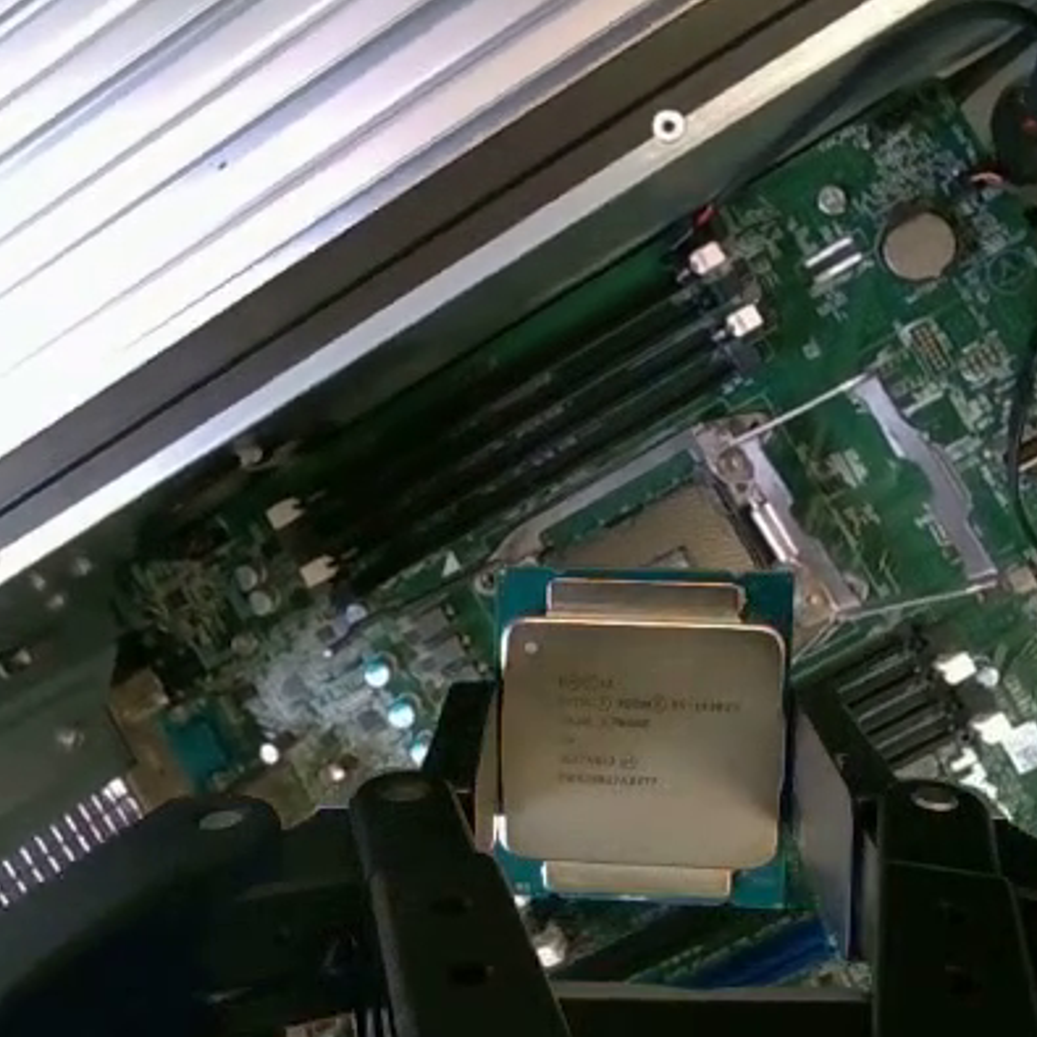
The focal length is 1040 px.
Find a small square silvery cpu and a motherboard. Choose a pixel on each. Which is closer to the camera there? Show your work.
Small square silvery cpu: at (647, 720), depth ≈ 13.8 cm
Motherboard: at (767, 392), depth ≈ 30.7 cm
Compare the depths: 13.8 < 30.7
Answer: small square silvery cpu
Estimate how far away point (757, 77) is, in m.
0.156
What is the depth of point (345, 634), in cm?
32.8
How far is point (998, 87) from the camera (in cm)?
30.4
